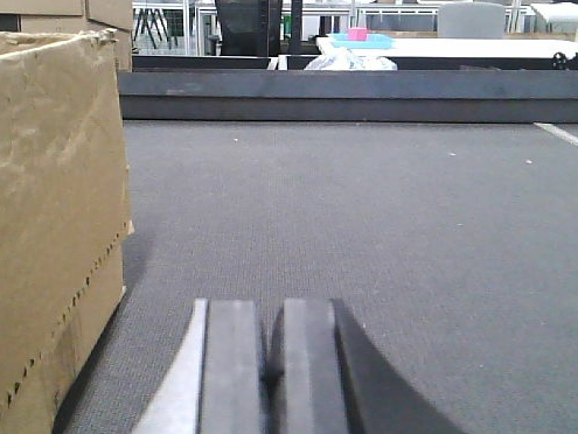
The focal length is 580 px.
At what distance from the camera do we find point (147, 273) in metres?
0.47

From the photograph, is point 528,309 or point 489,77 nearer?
point 528,309

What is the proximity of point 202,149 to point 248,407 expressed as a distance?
0.73 meters

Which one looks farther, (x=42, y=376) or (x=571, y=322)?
(x=571, y=322)

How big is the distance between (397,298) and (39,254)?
0.27m

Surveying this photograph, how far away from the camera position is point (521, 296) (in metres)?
0.46

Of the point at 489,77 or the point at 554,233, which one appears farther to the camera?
the point at 489,77

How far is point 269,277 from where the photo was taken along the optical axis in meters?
0.47

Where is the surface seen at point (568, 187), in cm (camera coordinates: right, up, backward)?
(32.0, 3.5, -68.1)

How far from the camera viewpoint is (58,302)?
0.973 feet

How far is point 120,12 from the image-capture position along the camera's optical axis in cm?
104.9

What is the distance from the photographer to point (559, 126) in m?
0.93

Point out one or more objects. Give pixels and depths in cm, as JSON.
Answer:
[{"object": "creased plain brown box", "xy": [1, 252], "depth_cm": 23.2}]

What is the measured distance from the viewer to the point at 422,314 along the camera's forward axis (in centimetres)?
42.8

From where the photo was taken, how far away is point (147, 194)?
64.4 centimetres

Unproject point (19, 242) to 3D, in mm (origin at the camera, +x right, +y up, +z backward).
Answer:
(-116, -11, -248)

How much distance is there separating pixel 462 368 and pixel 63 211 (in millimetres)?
257

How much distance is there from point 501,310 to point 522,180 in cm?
31.3
